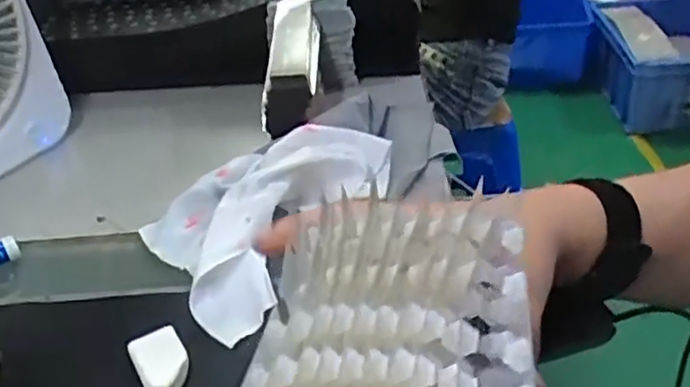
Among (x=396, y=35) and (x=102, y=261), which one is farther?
(x=396, y=35)

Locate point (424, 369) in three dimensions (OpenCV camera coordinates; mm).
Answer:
(23, 50, 199)

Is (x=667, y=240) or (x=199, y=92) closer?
(x=667, y=240)

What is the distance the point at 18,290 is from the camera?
42.9cm

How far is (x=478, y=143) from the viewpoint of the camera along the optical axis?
1463mm

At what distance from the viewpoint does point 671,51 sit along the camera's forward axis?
8.754 ft

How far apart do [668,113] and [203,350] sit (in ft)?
8.496

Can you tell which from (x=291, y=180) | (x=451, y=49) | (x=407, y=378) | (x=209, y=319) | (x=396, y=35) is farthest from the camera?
(x=451, y=49)

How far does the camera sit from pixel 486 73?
136.3 cm

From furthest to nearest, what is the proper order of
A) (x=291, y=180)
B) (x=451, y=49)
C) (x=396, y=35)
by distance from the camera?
(x=451, y=49) → (x=396, y=35) → (x=291, y=180)

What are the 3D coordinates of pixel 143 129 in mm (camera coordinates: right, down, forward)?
(-188, -60, 651)

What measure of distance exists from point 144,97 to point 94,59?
5.9 cm

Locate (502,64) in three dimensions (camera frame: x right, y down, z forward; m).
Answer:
(0.315, -0.258, 1.394)

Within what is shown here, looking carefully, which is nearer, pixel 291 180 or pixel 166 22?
pixel 291 180

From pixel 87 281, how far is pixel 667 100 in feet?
8.499

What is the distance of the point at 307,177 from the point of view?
0.458m

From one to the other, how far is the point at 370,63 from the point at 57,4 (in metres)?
0.308

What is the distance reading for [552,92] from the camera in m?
2.741

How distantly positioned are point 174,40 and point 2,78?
16.2 cm

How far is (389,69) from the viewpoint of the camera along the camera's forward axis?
0.665m

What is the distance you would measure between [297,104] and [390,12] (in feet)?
0.494

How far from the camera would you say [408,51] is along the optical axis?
2.184 ft

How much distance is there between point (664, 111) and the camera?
102.62 inches
